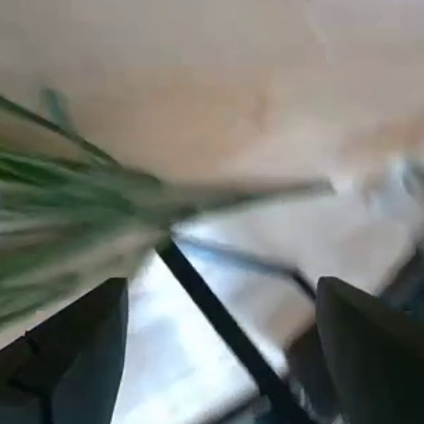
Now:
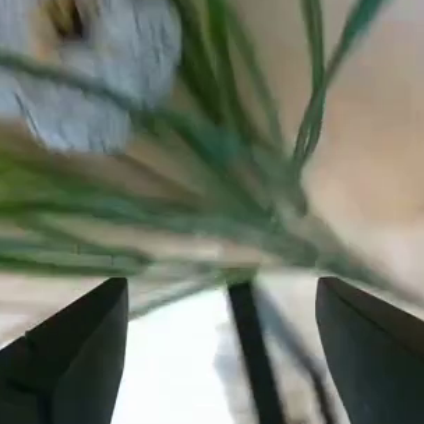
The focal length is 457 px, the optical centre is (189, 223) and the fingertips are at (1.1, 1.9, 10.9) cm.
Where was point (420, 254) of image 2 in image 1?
[289, 155]
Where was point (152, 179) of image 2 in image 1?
[34, 232]
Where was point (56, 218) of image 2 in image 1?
out of view
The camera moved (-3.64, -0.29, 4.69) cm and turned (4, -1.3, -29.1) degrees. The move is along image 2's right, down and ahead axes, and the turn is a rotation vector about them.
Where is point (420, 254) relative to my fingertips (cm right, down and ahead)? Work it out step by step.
Match in image 1: (289, 155)
Lens distortion: small
Corrected for the turn = (289, 155) rotated by (-4, 1.3, 29.1) degrees = (312, 245)
Shift in x = 312 − 420 = -108 px
Pixels from centre = 312 − 189 = 123 px
Depth = (focal length × move right − pixels from centre × move ahead) ÷ shift = (457 × (-3.64) − 123 × 4.69) ÷ (-108) = (-1663.48 − 576.87) ÷ (-108) = -2240.35 ÷ (-108) = 20.7 cm
Right of the camera = (x − centre x) × depth ÷ focal length = (420 − 189) × 20.7 ÷ 457 = 10.5 cm
Down from the camera = (y − centre y) × depth ÷ focal length = (254 − 223) × 20.7 ÷ 457 = 1.4 cm
Offset = (right, down, depth) − fingertips = (10.5, 1.4, 20.7) − (1.1, 1.9, 10.9) = (9.4, -0.5, 9.8) cm
Between the fingers? no
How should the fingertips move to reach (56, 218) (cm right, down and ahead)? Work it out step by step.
Match in image 1: out of view, so can't triangulate
Estimated depth ≈ 13.7 cm
Right of the camera = (x − centre x) × depth ÷ focal length = (56 − 189) × 13.7 ÷ 457 = -4.0 cm
Down from the camera = (y − centre y) × depth ÷ focal length = (218 − 223) × 13.7 ÷ 457 = -0.1 cm
Offset = (right, down, depth) − fingertips = (-4.0, -0.1, 13.7) − (1.1, 1.9, 10.9) = (-5.1, -2.0, 2.8) cm
Between the fingers? no
